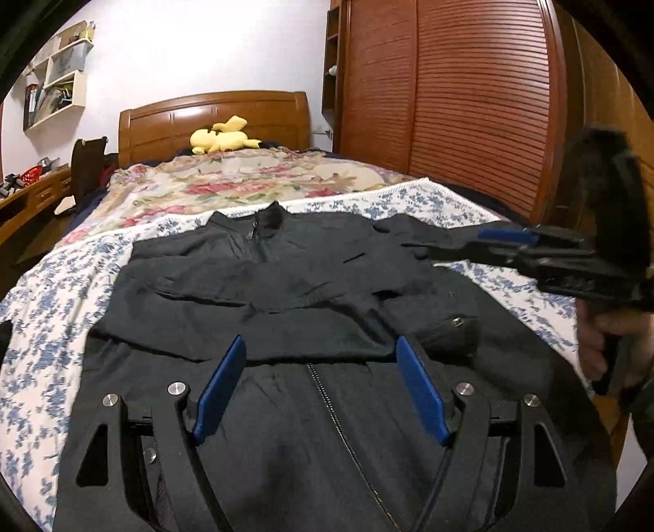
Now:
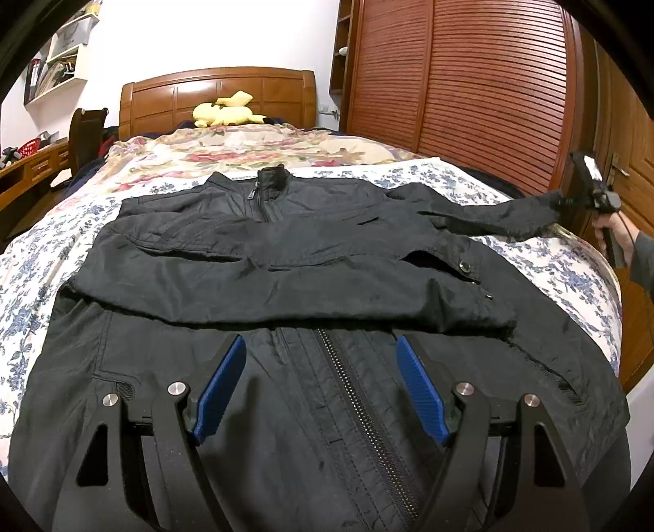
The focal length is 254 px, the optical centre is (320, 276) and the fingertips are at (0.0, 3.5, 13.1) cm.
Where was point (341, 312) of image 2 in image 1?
[329, 350]
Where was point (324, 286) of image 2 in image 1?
[315, 326]
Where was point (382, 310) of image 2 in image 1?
[365, 348]
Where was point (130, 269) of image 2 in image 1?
[150, 312]
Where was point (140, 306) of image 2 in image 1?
[164, 346]
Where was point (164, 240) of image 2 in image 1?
[178, 285]
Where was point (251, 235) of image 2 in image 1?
[251, 279]
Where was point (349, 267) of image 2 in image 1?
[336, 307]
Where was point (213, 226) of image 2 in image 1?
[219, 271]
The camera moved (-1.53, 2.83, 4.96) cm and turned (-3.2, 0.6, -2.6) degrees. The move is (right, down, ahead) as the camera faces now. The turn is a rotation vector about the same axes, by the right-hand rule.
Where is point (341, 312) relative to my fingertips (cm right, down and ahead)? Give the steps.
Same point in image 1: (329, 350)
Lens distortion: small
With the camera's turn undone = (329, 350) rotated by (3.2, -0.6, 2.6) degrees = (323, 335)
Shift in y = 335 − 312 = 23 px
Pixels from centre = 335 − 276 = 59 px
Depth = (focal length × move down − pixels from centre × move ahead) / shift = (254 × 2.83 − 59 × 4.96) / 23 = (718.82 − 292.64) / 23 = 426.18 / 23 = 18.5 cm
Right of the camera = (x − centre x) × depth / focal length = (341 − 320) × 18.5 / 254 = 1.5 cm
Down from the camera = (y − centre y) × depth / focal length = (312 − 276) × 18.5 / 254 = 2.6 cm
From the fingertips = (right, down, depth) − fingertips = (1.5, 2.6, 18.5) − (0.0, 3.5, 13.1) = (1.5, -0.9, 5.4) cm
Is that point where the fingertips would close? no
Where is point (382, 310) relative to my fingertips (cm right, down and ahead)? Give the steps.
Same point in image 1: (365, 348)
Lens distortion: small
With the camera's turn undone = (365, 348) rotated by (3.2, -0.6, 2.6) degrees = (359, 335)
Shift in y = 335 − 310 = 25 px
Pixels from centre = 335 − 276 = 59 px
Depth = (focal length × move down − pixels from centre × move ahead) / shift = (254 × 2.83 − 59 × 4.96) / 25 = (718.82 − 292.64) / 25 = 426.18 / 25 = 17.0 cm
Right of the camera ≈ 4.3 cm
Down from the camera ≈ 2.4 cm
From the fingertips = (right, down, depth) − fingertips = (4.3, 2.4, 17.0) − (0.0, 3.5, 13.1) = (4.3, -1.1, 3.9) cm
Is that point where the fingertips would close? no
